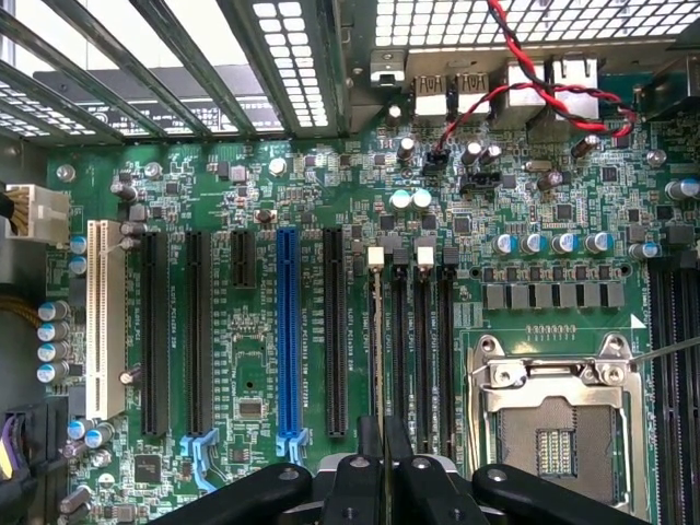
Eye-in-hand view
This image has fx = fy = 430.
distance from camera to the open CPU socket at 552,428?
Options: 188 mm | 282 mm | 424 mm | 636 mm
188 mm
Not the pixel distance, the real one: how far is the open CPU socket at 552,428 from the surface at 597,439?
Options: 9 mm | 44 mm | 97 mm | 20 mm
20 mm
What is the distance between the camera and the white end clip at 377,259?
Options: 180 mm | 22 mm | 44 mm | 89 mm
180 mm
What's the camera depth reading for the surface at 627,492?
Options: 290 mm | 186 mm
186 mm
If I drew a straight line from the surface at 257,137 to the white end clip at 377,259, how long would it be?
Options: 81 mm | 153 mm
81 mm
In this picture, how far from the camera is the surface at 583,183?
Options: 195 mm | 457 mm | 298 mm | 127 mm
195 mm
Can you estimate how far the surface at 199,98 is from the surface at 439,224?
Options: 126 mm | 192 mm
126 mm
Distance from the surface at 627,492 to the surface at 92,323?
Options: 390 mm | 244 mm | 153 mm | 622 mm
244 mm
